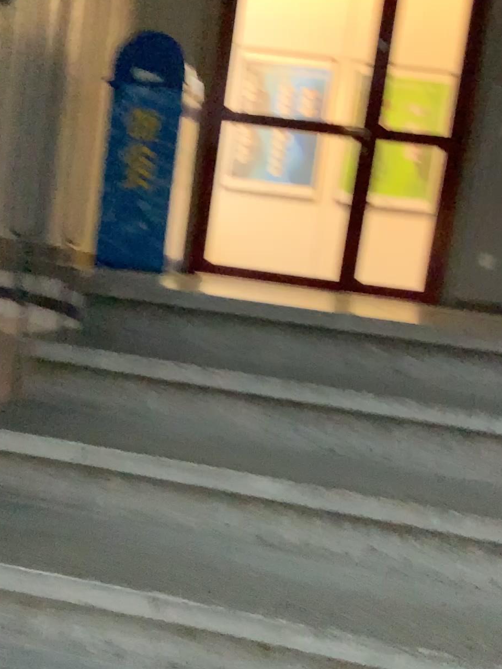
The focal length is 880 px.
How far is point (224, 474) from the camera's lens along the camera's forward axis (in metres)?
1.80

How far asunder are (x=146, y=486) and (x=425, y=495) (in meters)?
0.59

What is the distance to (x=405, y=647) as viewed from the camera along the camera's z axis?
147 cm

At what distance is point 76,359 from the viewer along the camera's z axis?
215cm

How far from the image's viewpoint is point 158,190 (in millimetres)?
4191

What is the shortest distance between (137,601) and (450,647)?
1.75 feet

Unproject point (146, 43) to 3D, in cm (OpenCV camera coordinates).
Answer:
(-49, -136, 414)

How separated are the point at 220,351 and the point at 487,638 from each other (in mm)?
1046

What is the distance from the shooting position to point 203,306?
97.5 inches

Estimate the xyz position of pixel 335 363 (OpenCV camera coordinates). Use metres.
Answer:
(0.21, 0.07, 2.24)

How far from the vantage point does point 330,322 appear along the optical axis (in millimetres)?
2447

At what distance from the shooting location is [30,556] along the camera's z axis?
162cm

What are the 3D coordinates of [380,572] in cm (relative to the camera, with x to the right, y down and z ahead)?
(25, 47, 172)

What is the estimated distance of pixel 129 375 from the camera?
7.05 ft

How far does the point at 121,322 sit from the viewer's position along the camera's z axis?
2.40 meters
